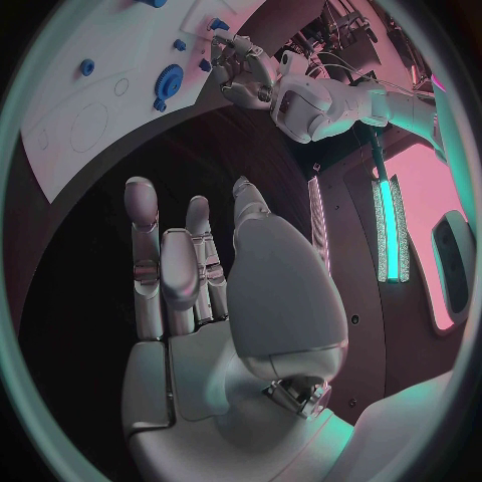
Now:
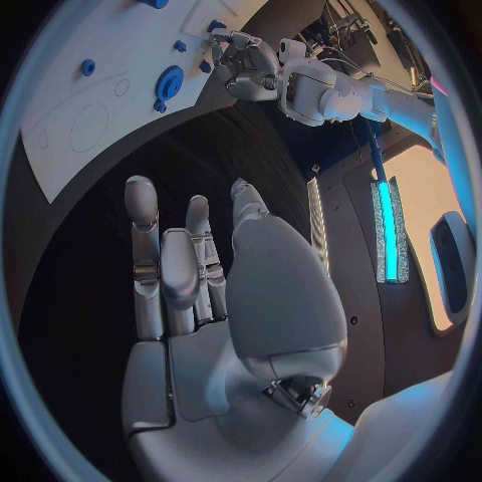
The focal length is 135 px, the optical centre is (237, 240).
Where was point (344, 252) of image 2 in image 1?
[345, 251]
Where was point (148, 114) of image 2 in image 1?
[148, 113]
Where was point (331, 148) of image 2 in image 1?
[332, 146]
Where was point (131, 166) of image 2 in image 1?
[130, 164]
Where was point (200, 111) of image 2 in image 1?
[200, 110]
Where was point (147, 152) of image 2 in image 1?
[147, 151]
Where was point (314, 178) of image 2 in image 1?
[315, 177]
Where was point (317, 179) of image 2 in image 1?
[318, 178]
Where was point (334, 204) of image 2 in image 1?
[335, 203]
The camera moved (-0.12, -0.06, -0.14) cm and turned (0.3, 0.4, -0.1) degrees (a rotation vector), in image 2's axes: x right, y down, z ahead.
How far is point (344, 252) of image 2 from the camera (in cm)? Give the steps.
Match in image 1: (345, 251)
Lens distortion: too large to triangulate
Estimated depth ≈ 125.9 cm
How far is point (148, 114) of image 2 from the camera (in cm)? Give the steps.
Match in image 1: (148, 113)
Lens distortion: too large to triangulate
Estimated depth ≈ 19.1 cm
